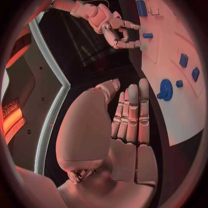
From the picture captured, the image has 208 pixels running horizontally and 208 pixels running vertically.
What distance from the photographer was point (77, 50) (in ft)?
3.274

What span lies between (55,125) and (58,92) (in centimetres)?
68.6

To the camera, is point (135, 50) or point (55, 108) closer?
point (135, 50)

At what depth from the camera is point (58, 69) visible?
1122 millimetres

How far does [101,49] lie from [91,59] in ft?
0.950

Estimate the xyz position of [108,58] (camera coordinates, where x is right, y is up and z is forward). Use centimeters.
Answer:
(9.5, 73.5, 105.0)

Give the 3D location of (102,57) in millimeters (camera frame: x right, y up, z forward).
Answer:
(-28, 761, 1052)

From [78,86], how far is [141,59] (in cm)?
137.7

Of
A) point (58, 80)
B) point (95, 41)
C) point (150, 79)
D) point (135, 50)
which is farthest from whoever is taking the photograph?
point (58, 80)

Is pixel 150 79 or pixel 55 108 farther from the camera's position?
pixel 55 108

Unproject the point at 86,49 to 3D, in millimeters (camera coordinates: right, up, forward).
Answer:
(-368, 904, 972)

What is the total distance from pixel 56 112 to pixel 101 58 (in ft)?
4.844

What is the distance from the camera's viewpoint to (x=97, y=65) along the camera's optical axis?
1174 millimetres

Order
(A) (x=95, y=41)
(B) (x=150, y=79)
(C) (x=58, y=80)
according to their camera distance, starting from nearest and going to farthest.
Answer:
(B) (x=150, y=79)
(A) (x=95, y=41)
(C) (x=58, y=80)

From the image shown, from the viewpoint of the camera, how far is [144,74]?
1.017 ft

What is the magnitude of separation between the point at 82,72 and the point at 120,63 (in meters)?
0.918

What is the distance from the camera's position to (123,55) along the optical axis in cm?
94.9

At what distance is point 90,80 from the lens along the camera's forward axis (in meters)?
1.243

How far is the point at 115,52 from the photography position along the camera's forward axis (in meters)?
0.945

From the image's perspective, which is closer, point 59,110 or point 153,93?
point 153,93

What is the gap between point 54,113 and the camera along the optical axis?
3.703 feet

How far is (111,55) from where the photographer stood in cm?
100.1

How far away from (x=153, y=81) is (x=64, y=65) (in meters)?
1.781
